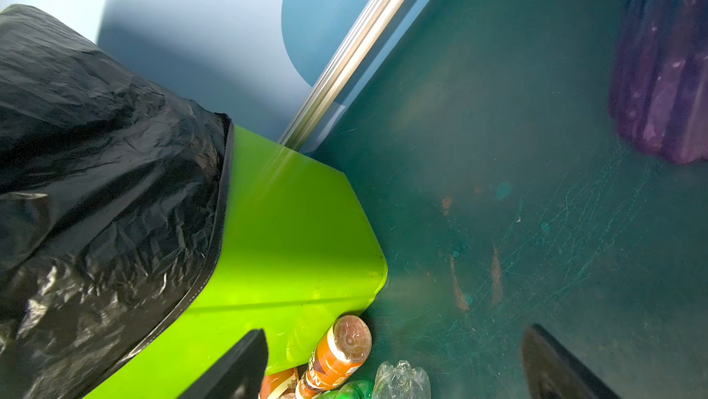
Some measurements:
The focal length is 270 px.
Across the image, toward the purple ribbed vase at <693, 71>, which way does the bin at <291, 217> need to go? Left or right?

right

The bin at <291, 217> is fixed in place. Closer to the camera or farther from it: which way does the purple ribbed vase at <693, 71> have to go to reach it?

farther

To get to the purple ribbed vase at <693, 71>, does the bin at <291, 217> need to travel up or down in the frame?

up

